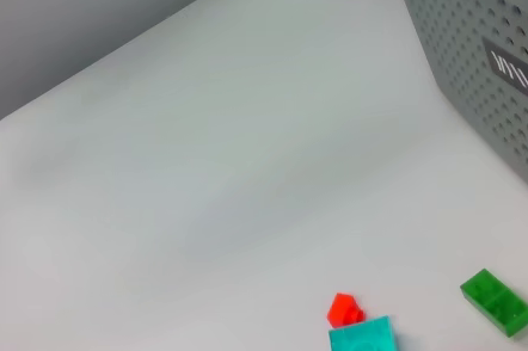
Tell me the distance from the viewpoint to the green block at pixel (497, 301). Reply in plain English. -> The camera is separated from the green block at pixel (497, 301) by 34.1 centimeters.
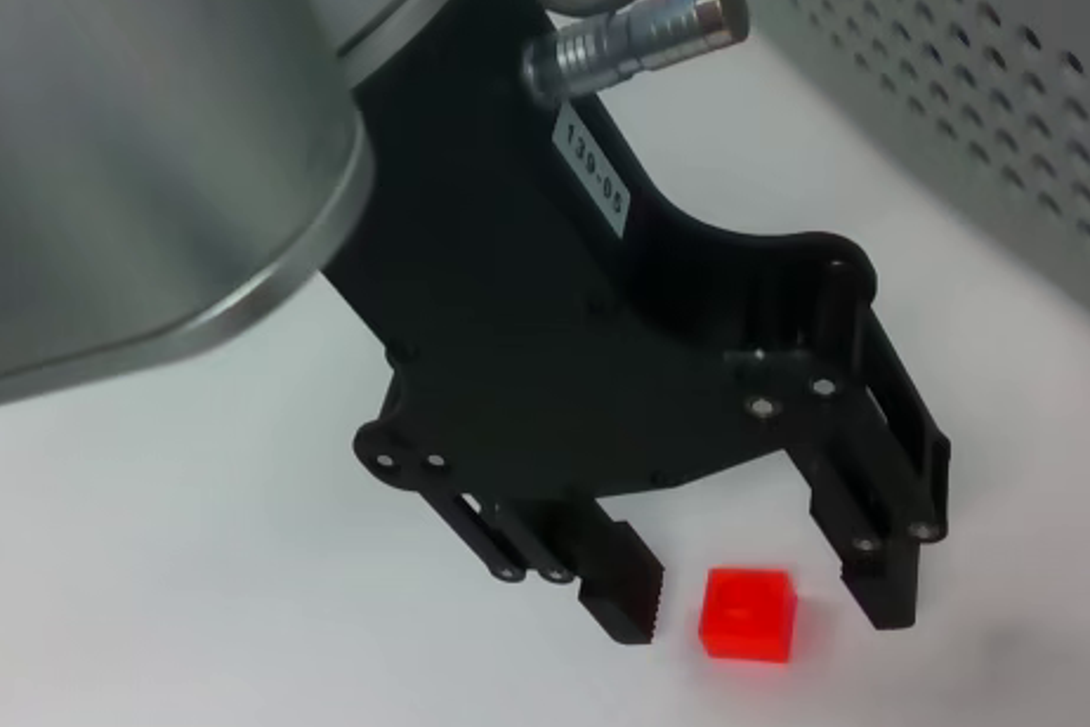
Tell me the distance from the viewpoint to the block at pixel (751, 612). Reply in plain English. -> The camera is separated from the block at pixel (751, 612) by 27.8 centimeters.
